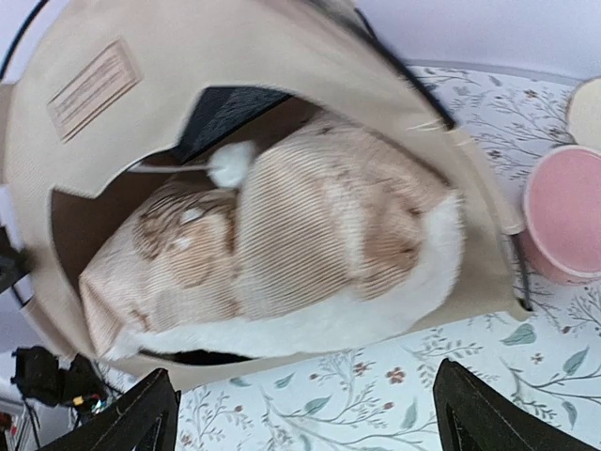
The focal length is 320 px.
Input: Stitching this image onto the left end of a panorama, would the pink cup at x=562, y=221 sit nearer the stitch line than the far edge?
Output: yes
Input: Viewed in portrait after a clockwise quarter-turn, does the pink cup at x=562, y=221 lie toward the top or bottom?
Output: bottom
